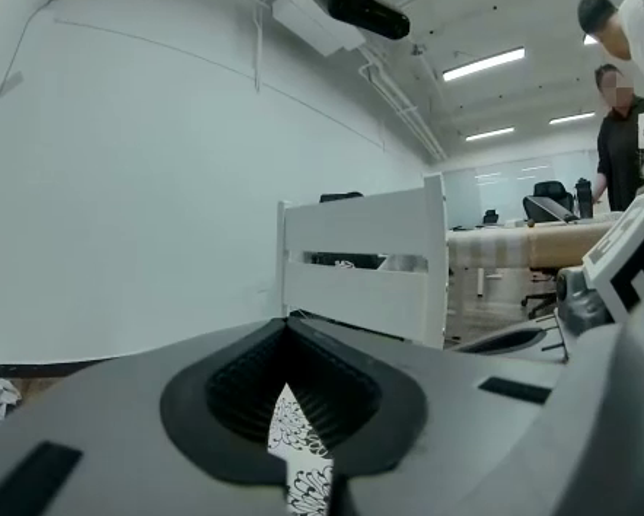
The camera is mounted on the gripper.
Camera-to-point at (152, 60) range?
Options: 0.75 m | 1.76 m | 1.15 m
0.75 m

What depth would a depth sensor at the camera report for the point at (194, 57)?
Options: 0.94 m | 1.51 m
0.94 m

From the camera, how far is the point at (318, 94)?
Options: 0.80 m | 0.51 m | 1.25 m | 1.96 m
1.96 m

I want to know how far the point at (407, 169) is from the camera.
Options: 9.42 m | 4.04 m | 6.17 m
4.04 m

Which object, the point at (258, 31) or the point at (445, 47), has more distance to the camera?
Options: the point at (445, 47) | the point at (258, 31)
the point at (445, 47)

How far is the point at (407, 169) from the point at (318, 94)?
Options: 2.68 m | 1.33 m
2.68 m

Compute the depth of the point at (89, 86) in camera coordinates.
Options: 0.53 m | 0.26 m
0.53 m

